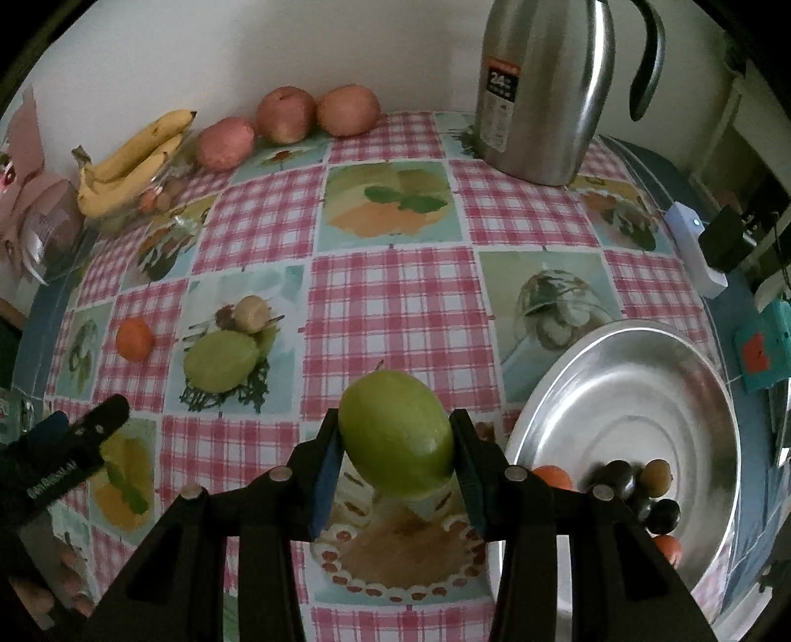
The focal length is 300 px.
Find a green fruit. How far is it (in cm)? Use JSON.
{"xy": [396, 435], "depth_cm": 9.0}
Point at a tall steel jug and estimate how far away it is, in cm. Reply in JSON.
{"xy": [528, 94], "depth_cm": 17.2}
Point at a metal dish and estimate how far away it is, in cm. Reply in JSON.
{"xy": [633, 393], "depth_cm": 16.4}
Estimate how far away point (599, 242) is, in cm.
21.5
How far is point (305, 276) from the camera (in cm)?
21.6
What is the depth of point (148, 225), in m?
0.268
